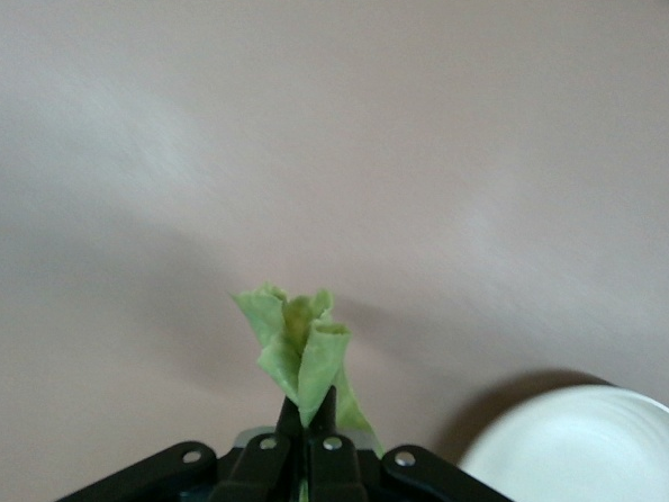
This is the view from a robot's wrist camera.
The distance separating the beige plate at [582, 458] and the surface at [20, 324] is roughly sixteen inches.
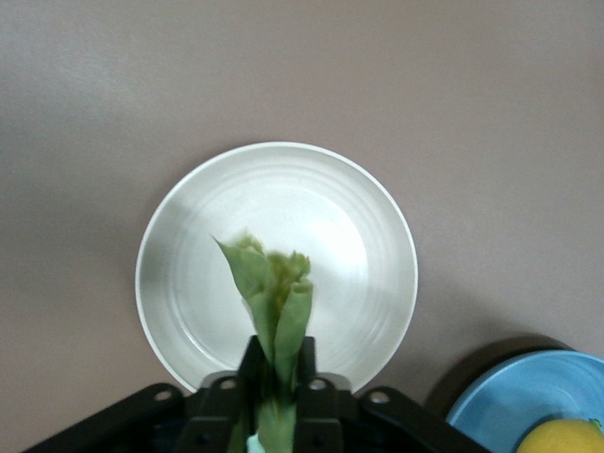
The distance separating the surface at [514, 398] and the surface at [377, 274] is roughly six inches.
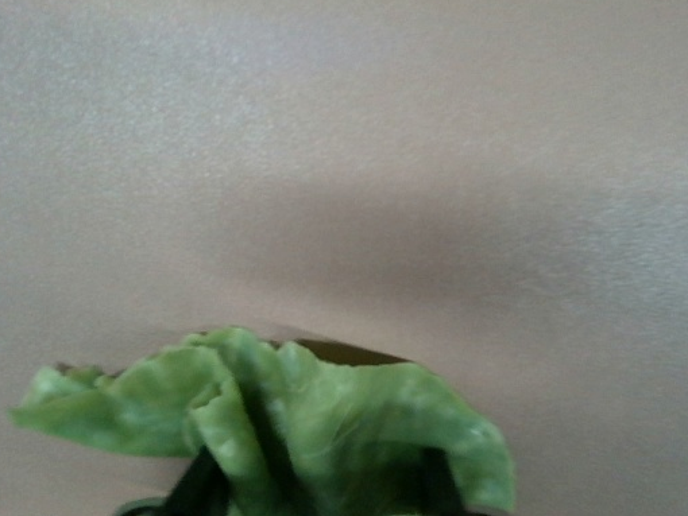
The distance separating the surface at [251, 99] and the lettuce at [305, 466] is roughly four inches.
